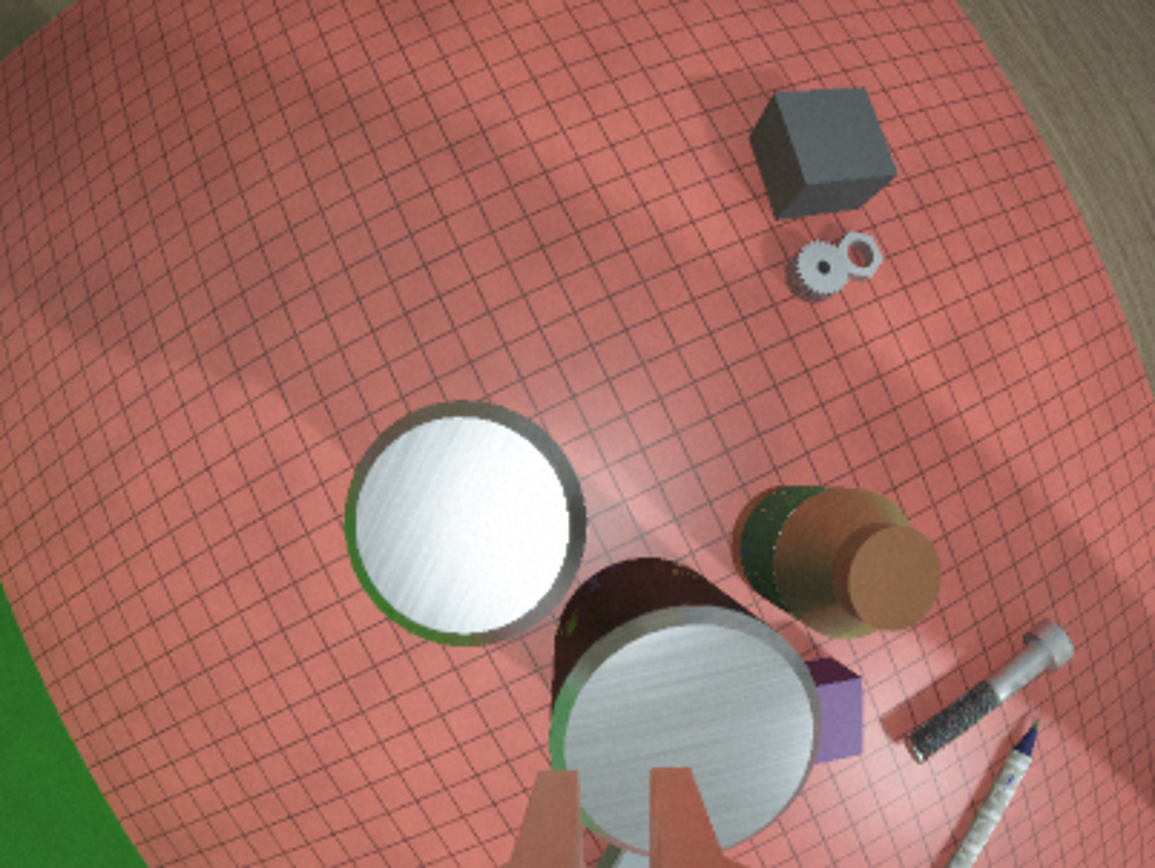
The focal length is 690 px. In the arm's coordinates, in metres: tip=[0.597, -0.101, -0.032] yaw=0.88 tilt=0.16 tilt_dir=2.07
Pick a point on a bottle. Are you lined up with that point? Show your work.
Bottle: at (837, 559)
Where the gripper would land: (597, 700)
Gap right in the image ≈ 0.070 m
Gap up in the image ≈ 0.031 m
Image right, in the arm's axes = (cos(yaw), sin(yaw)) = (cos(0.88), sin(0.88)) = (0.637, 0.771)
Image up, in the arm's axes = (-sin(yaw), cos(yaw)) = (-0.771, 0.637)
Move = gap right · image right + gap up · image up = 0.070 · (0.637, 0.771) + 0.031 · (-0.771, 0.637) = (0.021, 0.074) m
Goal = tip + move = (0.597, -0.101) + (0.021, 0.074) = (0.618, -0.027) m
Distance to move = √(0.021² + 0.074²) = 0.077 m
Lined up (within 0.02 m)? 0.077 ≥ 0.02, so no
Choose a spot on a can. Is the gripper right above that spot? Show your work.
Can: at (676, 702)
Where the gripper would land: (597, 700)
Gap right in the image ≈ 0.020 m
Gap up in the image ≈ -0.001 m
Image right, in the arm's axes = (cos(yaw), sin(yaw)) = (cos(0.88), sin(0.88)) = (0.637, 0.771)
Image up, in the arm's axes = (-sin(yaw), cos(yaw)) = (-0.771, 0.637)
Move = gap right · image right + gap up · image up = 0.020 · (0.637, 0.771) + (-0.001) · (-0.771, 0.637) = (0.014, 0.015) m
Goal = tip + move = (0.597, -0.101) + (0.014, 0.015) = (0.611, -0.086) m
Distance to move = √(0.014² + 0.015²) = 0.021 m
Lined up (within 0.02 m)? 0.021 ≥ 0.02, so no
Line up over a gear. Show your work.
Gear: at (817, 271)
Where the gripper would land: (597, 700)
Gap right in the image ≈ 0.095 m
Gap up in the image ≈ 0.137 m
Image right, in the arm's axes = (cos(yaw), sin(yaw)) = (cos(0.88), sin(0.88)) = (0.637, 0.771)
Image up, in the arm's axes = (-sin(yaw), cos(yaw)) = (-0.771, 0.637)
Move = gap right · image right + gap up · image up = 0.095 · (0.637, 0.771) + 0.137 · (-0.771, 0.637) = (-0.045, 0.161) m
Goal = tip + move = (0.597, -0.101) + (-0.045, 0.161) = (0.552, 0.060) m
Distance to move = √((-0.045)² + 0.161²) = 0.167 m
Lined up before the move (within 0.02 m)? 0.167 ≥ 0.02, so no
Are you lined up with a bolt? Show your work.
Bolt: at (992, 688)
Where the gripper would land: (597, 700)
Gap right in the image ≈ 0.182 m
Gap up in the image ≈ -0.041 m
Image right, in the arm's axes = (cos(yaw), sin(yaw)) = (cos(0.88), sin(0.88)) = (0.637, 0.771)
Image up, in the arm's axes = (-sin(yaw), cos(yaw)) = (-0.771, 0.637)
Move = gap right · image right + gap up · image up = 0.182 · (0.637, 0.771) + (-0.041) · (-0.771, 0.637) = (0.148, 0.114) m
Goal = tip + move = (0.597, -0.101) + (0.148, 0.114) = (0.745, 0.013) m
Distance to move = √(0.148² + 0.114²) = 0.187 m
Lined up (within 0.02 m)? 0.187 ≥ 0.02, so no
